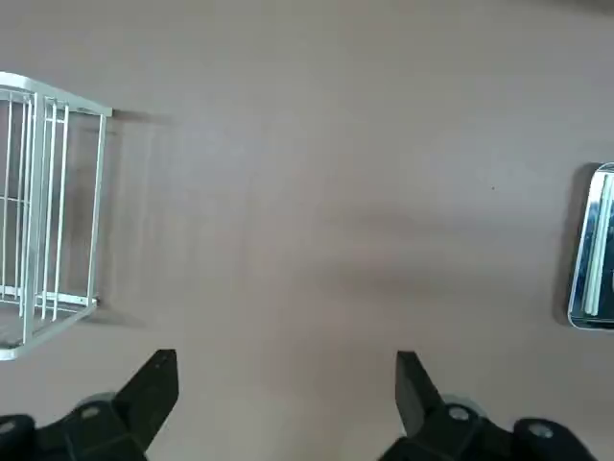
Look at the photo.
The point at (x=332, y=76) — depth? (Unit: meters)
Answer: 0.556 meters
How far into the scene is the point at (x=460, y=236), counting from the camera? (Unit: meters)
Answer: 0.588 meters
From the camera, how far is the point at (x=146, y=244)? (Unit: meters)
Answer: 0.587 meters
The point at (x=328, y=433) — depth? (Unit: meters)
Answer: 0.630 meters
